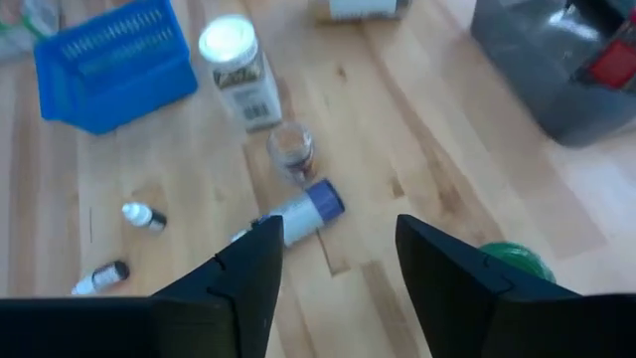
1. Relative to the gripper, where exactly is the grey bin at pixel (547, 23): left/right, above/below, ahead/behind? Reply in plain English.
To get to the grey bin at pixel (547, 23): 238 millimetres right, 90 millimetres up and 289 millimetres forward.
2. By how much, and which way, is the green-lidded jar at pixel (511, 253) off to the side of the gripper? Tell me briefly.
Probably 89 millimetres right.
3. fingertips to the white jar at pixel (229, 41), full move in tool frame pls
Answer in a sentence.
In the gripper's frame, the offset from the fingertips to the white jar at pixel (229, 41) is 78 millimetres left, 67 millimetres up and 172 millimetres forward.
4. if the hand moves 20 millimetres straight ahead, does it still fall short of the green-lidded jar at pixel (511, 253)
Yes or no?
Yes
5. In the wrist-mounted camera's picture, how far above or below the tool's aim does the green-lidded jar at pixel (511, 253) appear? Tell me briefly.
Around 38 millimetres down, I think.
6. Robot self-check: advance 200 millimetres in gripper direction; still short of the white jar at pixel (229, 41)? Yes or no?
No
